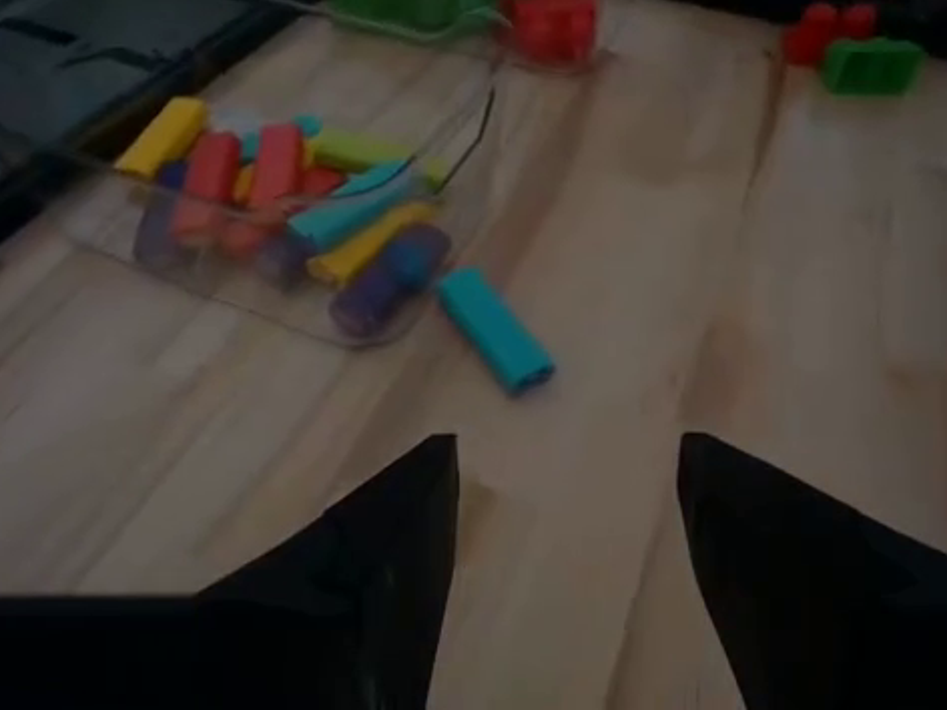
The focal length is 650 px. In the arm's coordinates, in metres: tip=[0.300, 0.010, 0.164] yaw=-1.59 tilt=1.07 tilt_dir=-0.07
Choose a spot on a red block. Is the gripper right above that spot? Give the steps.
Red block: at (215, 155)
Going straight down, the gripper lands at: (508, 708)
Offset right in the picture ≈ -0.172 m
Offset up in the picture ≈ 0.271 m
Picture right, in the arm's axes = (cos(yaw), sin(yaw)) = (cos(-1.59), sin(-1.59)) = (-0.019, -1.000)
Picture up, in the arm's axes = (-sin(yaw), cos(yaw)) = (1.000, -0.019)
Move = offset right × picture right + offset up × picture up = -0.172 × (-0.019, -1.000) + 0.271 × (1.000, -0.019) = (0.274, 0.167) m
Goal = tip + move = (0.300, 0.010) + (0.274, 0.167) = (0.574, 0.177) m
Distance to move = √(0.274² + 0.167²) = 0.321 m
Lined up (within 0.02 m)? 0.321 ≥ 0.02, so no
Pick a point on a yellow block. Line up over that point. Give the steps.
Yellow block: at (336, 267)
Going straight down, the gripper lands at: (508, 708)
Offset right in the picture ≈ -0.094 m
Offset up in the picture ≈ 0.201 m
Picture right, in the arm's axes = (cos(yaw), sin(yaw)) = (cos(-1.59), sin(-1.59)) = (-0.019, -1.000)
Picture up, in the arm's axes = (-sin(yaw), cos(yaw)) = (1.000, -0.019)
Move = offset right × picture right + offset up × picture up = -0.094 × (-0.019, -1.000) + 0.201 × (1.000, -0.019) = (0.203, 0.090) m
Goal = tip + move = (0.300, 0.010) + (0.203, 0.090) = (0.503, 0.100) m
Distance to move = √(0.203² + 0.090²) = 0.222 m
Lined up before the move (within 0.02 m)? 0.222 ≥ 0.02, so no
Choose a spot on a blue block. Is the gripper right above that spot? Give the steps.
Blue block: at (508, 347)
Going straight down, the gripper lands at: (508, 708)
Offset right in the picture ≈ -0.003 m
Offset up in the picture ≈ 0.155 m
Picture right, in the arm's axes = (cos(yaw), sin(yaw)) = (cos(-1.59), sin(-1.59)) = (-0.019, -1.000)
Picture up, in the arm's axes = (-sin(yaw), cos(yaw)) = (1.000, -0.019)
Move = offset right × picture right + offset up × picture up = -0.003 × (-0.019, -1.000) + 0.155 × (1.000, -0.019) = (0.155, 0.000) m
Goal = tip + move = (0.300, 0.010) + (0.155, 0.000) = (0.455, 0.010) m
Distance to move = √(0.155² + 0.000²) = 0.155 m
Lined up (within 0.02 m)? 0.155 ≥ 0.02, so no
